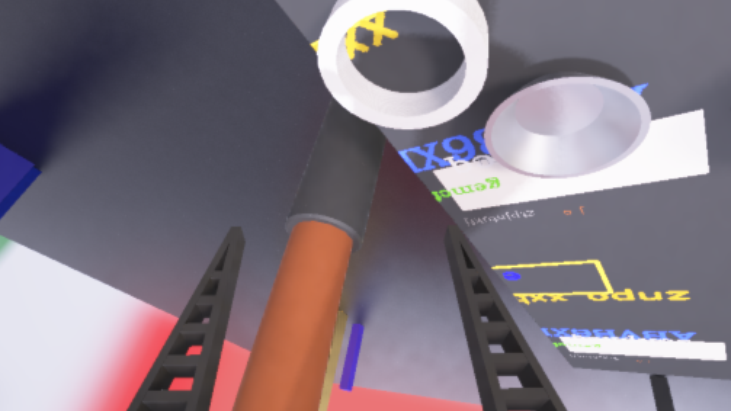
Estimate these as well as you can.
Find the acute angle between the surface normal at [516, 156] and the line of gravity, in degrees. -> 58°.
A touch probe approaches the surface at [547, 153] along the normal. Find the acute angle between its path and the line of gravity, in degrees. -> 57°.
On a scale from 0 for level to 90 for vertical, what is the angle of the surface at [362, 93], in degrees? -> 89°.
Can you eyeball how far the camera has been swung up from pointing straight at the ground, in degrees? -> 58°.
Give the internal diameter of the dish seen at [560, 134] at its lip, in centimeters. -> 7.8 cm.
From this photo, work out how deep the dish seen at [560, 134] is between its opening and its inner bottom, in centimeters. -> 2.3 cm.
